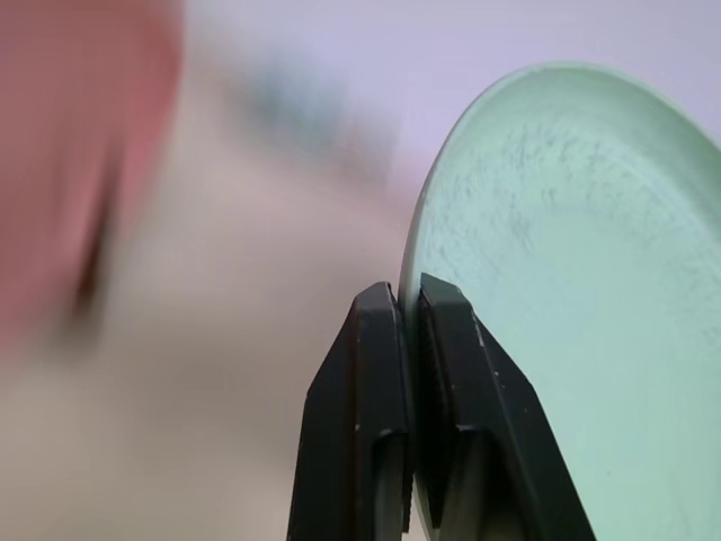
pixel column 605, row 129 camera range	16cm
pixel column 459, row 493 camera range	6cm
pixel column 624, row 466 camera range	13cm
